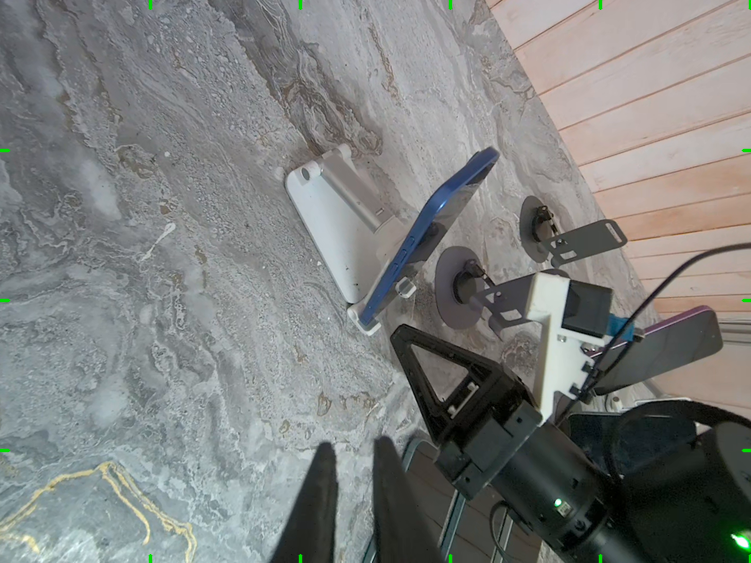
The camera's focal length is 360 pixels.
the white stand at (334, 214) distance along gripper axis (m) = 0.209
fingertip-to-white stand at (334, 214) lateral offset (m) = left: 0.012
